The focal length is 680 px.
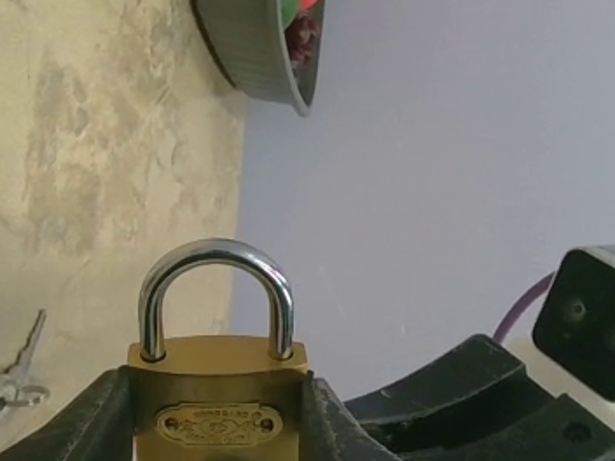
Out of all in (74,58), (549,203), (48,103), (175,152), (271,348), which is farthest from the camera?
(549,203)

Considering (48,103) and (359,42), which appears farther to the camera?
(359,42)

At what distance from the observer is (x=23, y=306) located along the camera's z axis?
10.53 inches

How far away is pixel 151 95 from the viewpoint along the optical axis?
397mm

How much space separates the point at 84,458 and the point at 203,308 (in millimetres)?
470

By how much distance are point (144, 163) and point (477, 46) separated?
16.15 inches

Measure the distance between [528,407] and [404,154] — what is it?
49.2 centimetres

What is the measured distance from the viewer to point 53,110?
284mm

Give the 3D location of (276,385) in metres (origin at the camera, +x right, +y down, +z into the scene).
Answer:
(-0.006, 0.031, 0.135)

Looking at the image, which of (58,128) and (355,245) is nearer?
(58,128)

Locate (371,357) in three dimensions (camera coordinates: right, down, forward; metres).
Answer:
(0.065, 0.130, 0.699)

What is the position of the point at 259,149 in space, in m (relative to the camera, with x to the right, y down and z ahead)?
(-0.050, -0.083, 0.709)

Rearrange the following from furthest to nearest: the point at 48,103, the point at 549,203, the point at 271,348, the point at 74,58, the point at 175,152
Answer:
the point at 549,203, the point at 175,152, the point at 74,58, the point at 48,103, the point at 271,348

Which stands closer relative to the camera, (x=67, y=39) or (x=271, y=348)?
(x=271, y=348)

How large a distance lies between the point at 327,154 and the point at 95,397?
0.60 m

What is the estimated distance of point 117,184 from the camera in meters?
0.36

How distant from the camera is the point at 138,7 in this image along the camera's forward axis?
1.210ft

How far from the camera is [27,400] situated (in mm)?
269

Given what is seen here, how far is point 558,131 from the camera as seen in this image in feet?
2.21

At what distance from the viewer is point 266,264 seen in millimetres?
129

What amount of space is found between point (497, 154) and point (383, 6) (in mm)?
183

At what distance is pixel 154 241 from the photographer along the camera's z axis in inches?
16.64

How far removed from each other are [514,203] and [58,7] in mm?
504
